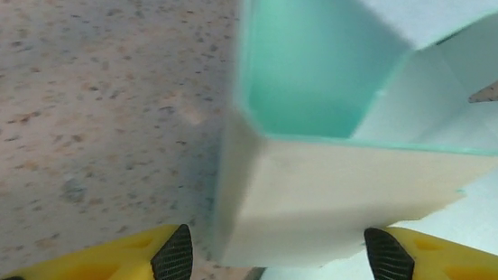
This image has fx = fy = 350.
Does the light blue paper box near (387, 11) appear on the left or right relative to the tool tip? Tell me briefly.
Measured against the claw, the light blue paper box near (387, 11) lies right.
